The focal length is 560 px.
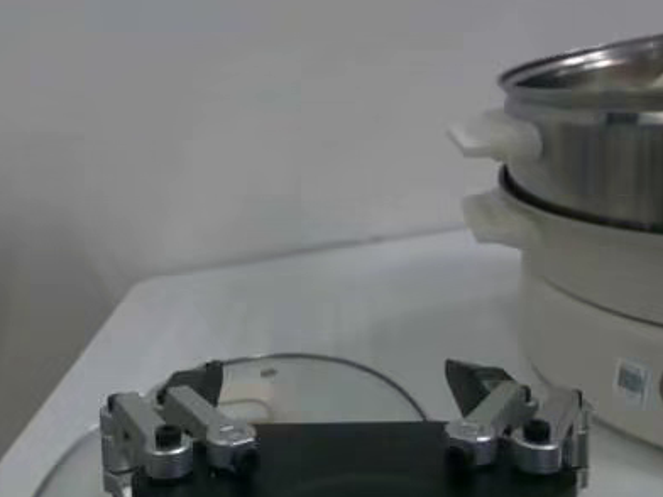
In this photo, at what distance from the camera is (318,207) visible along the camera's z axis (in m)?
0.73

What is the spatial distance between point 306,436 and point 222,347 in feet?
1.28

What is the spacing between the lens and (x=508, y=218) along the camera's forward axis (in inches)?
14.98

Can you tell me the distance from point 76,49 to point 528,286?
0.58 metres

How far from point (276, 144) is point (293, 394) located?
356mm

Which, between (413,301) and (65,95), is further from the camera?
(65,95)

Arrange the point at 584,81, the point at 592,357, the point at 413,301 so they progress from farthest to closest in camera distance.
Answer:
the point at 413,301 > the point at 584,81 > the point at 592,357

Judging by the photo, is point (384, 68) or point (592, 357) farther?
point (384, 68)

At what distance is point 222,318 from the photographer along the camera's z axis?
0.61 meters

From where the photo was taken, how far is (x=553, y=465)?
0.15 metres

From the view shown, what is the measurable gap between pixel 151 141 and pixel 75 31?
0.15m

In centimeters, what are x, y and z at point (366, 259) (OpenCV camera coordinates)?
(4.2, 1.4, 69.9)

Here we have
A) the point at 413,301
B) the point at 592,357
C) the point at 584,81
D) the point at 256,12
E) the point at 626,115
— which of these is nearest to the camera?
the point at 626,115

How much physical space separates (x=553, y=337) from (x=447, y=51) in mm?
407

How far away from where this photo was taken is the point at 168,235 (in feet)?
2.44

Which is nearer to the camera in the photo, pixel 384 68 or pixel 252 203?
pixel 384 68

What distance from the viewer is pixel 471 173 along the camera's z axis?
0.72 meters

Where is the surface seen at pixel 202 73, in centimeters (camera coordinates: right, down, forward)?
(-15.9, -21.3, 66.8)

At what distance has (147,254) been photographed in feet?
2.46

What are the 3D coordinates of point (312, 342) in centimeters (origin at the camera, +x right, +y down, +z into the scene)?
(-1.9, 9.0, 53.4)

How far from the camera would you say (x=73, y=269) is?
0.76 m

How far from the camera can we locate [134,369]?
0.53m

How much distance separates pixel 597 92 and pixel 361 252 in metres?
0.45
